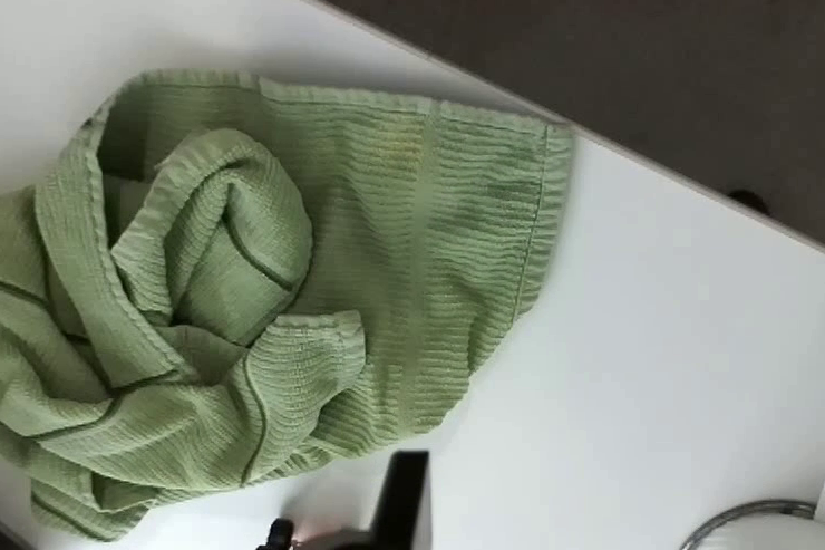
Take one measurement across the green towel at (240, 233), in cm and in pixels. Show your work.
True size ≈ 21.3 cm
Edge pixels: (135, 79), (385, 444)
Size in the image = sqrt((385 - 135)^2 + (444 - 79)^2) = 442 px
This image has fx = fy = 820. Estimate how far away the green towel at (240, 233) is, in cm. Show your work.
Depth = focal length * true size / size in the image = 820 * 21.3 / 442 = 39.5 cm
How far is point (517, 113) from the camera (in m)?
0.39
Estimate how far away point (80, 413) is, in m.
0.40
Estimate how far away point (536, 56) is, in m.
1.10
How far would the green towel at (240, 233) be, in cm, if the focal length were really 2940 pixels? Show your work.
Depth = focal length * true size / size in the image = 2940 * 21.3 / 442 = 141.7 cm
